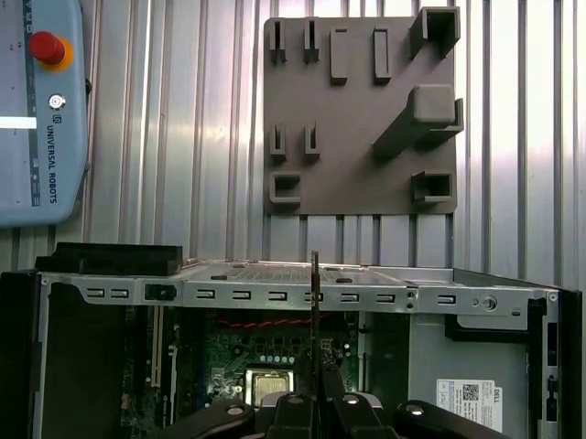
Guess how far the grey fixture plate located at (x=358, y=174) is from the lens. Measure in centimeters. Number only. 38.9
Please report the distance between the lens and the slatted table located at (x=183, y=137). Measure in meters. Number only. 0.397
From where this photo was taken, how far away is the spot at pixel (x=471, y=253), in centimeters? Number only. 38.8
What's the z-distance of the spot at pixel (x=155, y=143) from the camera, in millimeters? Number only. 397
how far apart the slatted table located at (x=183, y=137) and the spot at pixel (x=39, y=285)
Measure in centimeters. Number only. 22.0
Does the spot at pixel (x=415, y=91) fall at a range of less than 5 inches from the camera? no
